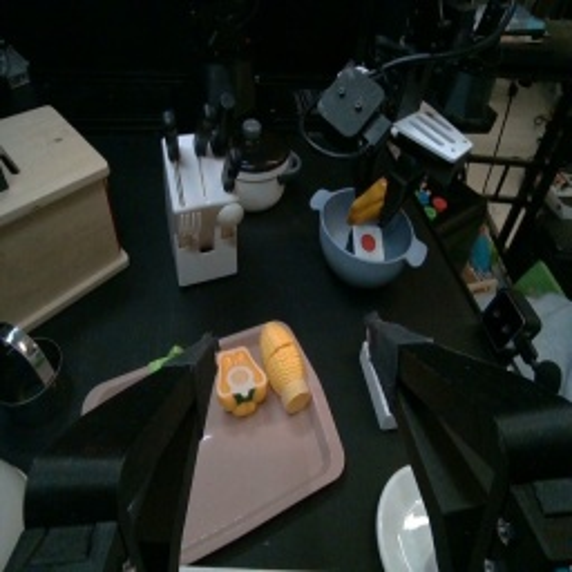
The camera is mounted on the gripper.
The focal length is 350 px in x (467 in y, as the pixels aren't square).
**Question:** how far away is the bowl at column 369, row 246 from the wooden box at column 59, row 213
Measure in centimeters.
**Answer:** 35.3

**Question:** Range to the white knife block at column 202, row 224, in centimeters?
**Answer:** 37.3

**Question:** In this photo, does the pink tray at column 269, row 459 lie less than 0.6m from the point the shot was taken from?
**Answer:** yes

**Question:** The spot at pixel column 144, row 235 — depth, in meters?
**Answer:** 0.475

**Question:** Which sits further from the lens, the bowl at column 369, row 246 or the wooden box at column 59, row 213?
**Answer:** bowl

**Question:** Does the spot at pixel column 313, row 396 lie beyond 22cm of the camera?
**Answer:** yes

